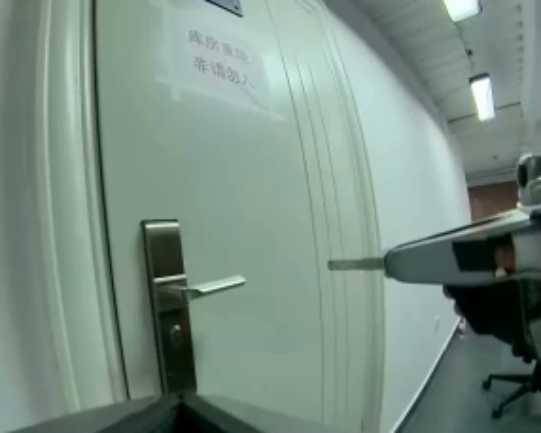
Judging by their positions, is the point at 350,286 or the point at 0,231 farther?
the point at 350,286

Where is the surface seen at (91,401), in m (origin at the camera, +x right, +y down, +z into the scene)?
(-0.241, 0.264, 0.296)

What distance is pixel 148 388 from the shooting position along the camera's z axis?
380 millimetres

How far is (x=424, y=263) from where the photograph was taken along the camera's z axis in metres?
0.185

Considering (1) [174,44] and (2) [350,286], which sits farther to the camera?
(2) [350,286]

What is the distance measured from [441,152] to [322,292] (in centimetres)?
229.6

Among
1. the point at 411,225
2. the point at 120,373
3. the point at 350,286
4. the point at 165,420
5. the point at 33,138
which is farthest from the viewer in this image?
the point at 411,225

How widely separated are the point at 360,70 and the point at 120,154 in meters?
1.232

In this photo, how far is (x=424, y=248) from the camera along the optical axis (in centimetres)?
18.6

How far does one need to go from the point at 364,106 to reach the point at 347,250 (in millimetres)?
646

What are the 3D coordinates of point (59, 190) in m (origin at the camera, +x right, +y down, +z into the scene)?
(-0.285, -0.047, 0.326)

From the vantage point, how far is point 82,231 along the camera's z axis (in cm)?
34.8

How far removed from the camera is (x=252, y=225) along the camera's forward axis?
24.41 inches

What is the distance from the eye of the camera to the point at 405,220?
1.338 metres

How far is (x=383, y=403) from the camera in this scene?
0.990 m

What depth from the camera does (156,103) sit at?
48.9cm

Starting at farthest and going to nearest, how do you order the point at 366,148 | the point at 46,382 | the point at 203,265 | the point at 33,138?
the point at 366,148 > the point at 203,265 > the point at 33,138 > the point at 46,382

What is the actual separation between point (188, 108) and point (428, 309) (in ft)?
5.233

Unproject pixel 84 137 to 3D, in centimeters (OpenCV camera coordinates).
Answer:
(-27.8, -13.5, 37.8)

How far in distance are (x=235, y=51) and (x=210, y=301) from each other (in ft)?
1.966

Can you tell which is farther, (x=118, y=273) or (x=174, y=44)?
(x=174, y=44)

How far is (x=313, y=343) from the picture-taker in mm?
725

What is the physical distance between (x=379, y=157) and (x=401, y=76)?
1.161m
